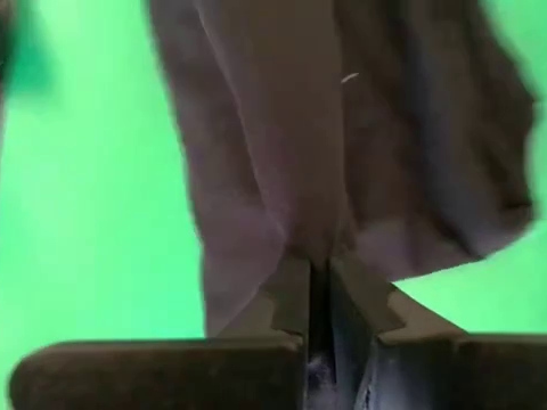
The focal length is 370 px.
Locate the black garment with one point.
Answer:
(304, 222)

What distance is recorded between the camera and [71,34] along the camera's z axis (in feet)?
0.958

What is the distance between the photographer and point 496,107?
0.770 feet

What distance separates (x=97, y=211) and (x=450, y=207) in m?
0.246

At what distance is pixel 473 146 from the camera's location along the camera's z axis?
0.227 m

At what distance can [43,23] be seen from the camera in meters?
0.295

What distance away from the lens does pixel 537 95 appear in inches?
9.64

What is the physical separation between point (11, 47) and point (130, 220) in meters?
0.175

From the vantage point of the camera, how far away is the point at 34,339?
0.271 metres

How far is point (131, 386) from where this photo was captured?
0.116ft

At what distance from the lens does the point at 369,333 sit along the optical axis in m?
0.062

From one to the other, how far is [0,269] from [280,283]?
11.45 inches

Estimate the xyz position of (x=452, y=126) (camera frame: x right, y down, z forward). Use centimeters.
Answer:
(11.1, -4.8, 22.6)

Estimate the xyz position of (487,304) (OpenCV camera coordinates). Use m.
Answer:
(0.140, 0.065, 0.238)

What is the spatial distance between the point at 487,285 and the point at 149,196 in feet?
0.790
